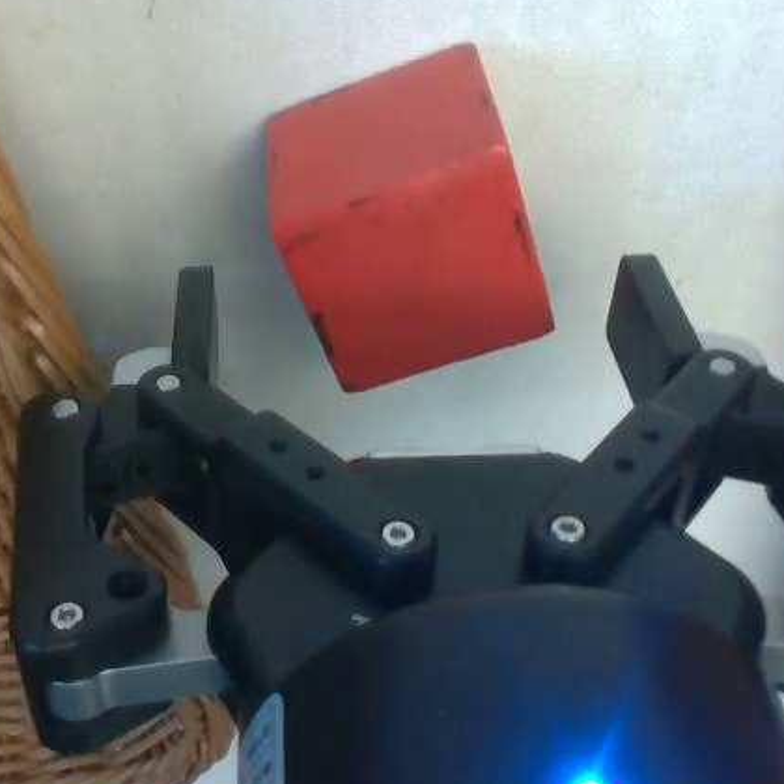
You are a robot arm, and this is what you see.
Operator: the red cube at pixel (407,211) how wide
Reply in plain English.
Robot: Somewhere near 0.047 m.
Operator: How far off is the red cube at pixel (407,211) from whoever took this picture? Reply in plain English.
Robot: Close to 0.219 m.
